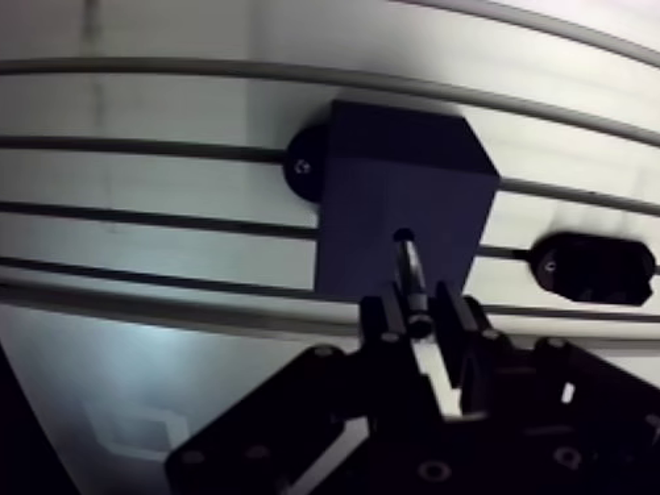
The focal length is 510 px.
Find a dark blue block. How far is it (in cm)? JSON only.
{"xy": [412, 178], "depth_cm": 20.9}
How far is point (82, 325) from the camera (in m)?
0.35
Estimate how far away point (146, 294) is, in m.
0.34
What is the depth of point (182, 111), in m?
0.26
